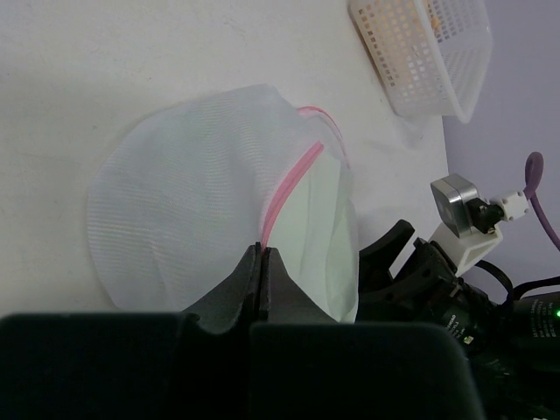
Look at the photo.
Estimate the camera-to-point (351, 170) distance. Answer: 18 inches
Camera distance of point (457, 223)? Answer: 10 inches
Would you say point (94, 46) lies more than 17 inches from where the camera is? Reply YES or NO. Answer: NO
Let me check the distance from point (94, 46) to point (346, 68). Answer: 13 inches
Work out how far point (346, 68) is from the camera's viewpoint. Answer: 19 inches
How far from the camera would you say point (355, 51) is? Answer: 20 inches
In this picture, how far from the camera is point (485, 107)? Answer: 28 inches
